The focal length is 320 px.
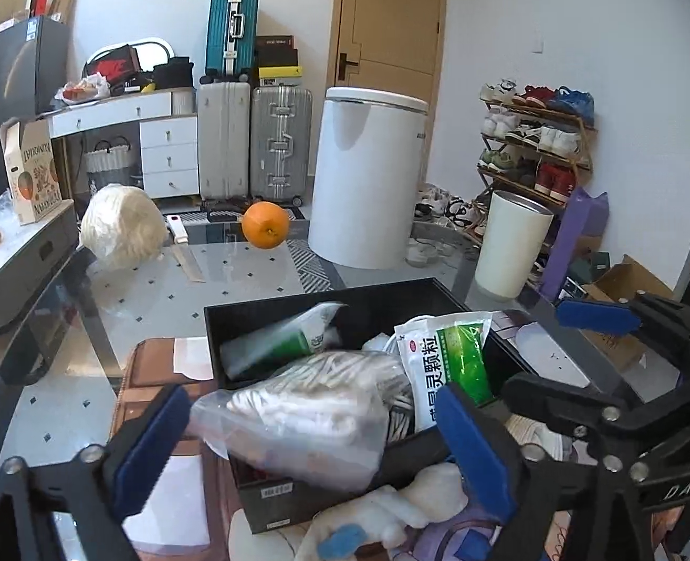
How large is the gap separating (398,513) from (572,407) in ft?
0.339

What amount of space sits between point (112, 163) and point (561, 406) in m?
2.121

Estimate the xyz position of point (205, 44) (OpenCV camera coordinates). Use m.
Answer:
(-0.855, -1.565, 1.543)

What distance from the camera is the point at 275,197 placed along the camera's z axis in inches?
74.49

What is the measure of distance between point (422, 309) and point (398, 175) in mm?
186

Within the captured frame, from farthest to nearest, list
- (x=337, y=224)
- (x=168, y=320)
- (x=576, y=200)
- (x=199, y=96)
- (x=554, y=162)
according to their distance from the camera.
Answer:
(x=199, y=96) > (x=554, y=162) > (x=576, y=200) > (x=337, y=224) > (x=168, y=320)

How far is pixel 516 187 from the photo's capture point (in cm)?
151.8

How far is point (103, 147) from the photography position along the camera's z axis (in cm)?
153.8

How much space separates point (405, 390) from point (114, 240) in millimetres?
347

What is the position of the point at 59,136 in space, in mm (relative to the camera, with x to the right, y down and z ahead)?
(-1653, -896, 1200)

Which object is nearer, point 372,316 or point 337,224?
point 372,316

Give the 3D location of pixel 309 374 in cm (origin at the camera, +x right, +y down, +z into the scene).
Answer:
(-1.5, 4.2, 13.8)

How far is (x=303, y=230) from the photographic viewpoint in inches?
19.95

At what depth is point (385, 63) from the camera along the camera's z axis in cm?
205.0

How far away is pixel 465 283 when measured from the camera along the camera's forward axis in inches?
16.65

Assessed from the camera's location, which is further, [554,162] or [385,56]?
[385,56]

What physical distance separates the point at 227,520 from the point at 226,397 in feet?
0.284

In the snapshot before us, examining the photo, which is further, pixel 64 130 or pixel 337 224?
pixel 64 130

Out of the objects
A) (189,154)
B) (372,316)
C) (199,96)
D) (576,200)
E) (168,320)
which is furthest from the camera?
(189,154)

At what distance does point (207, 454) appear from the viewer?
0.169 meters

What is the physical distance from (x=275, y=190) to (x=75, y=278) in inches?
64.81

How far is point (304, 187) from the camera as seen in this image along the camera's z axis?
192.1cm

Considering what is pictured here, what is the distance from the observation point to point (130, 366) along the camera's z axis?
215 millimetres
